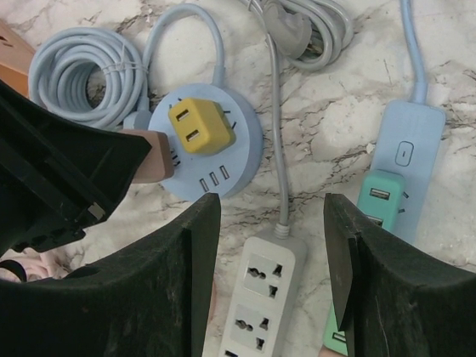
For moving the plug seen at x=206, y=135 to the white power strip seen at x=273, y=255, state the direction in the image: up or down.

down

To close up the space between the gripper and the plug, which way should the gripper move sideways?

left

